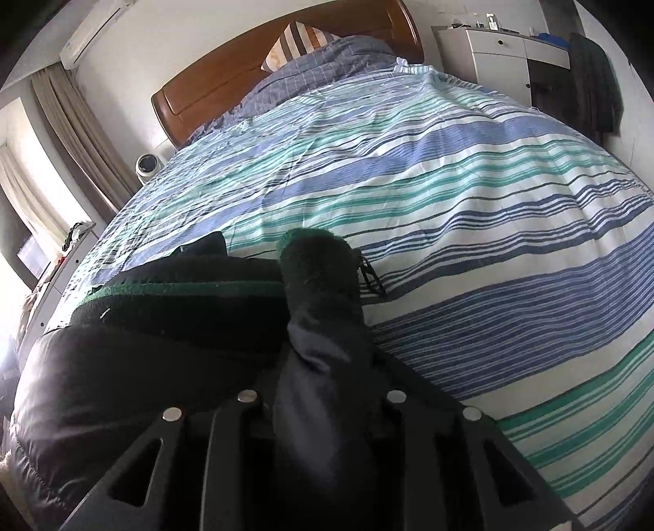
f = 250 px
What's the camera depth reading for pixel 350,441? I need it in centimetres. Format: JSON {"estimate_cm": 6.4}
What's the camera depth reading for pixel 524,287? I need it in centimetres. Format: JSON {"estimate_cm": 10.2}
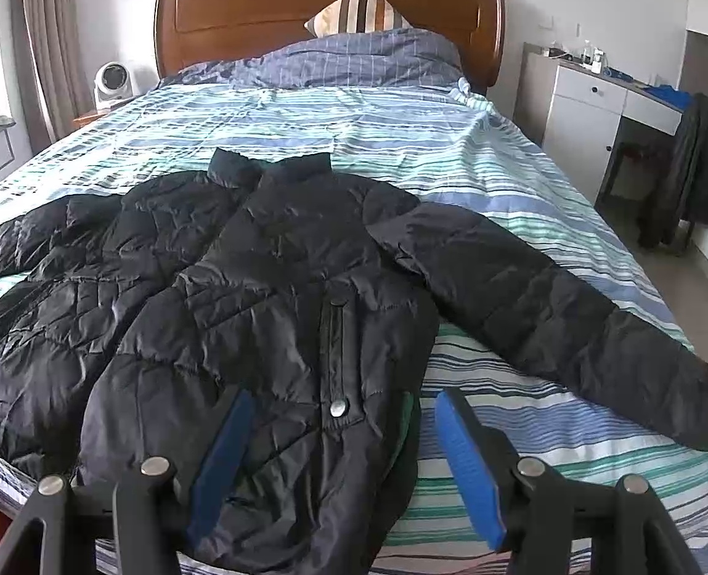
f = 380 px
What's the camera depth reading for pixel 275,47? I need it in centimetres. Format: JSON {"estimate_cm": 160.5}
What's the camera depth reading for pixel 240,12? I need it in centimetres. Format: JSON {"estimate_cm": 149.8}
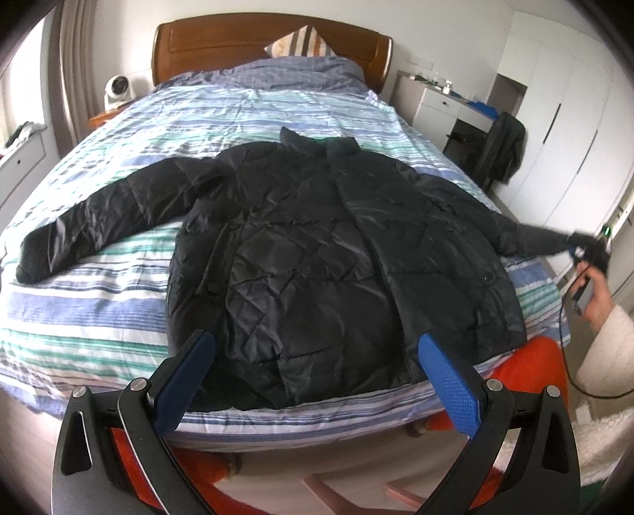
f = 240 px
What's the camera depth reading for pixel 146,202? I need it in centimetres. Format: JSON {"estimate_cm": 33.5}
What's the camera depth reading for pixel 408,158? I need it in centimetres. Format: JSON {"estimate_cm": 69.2}
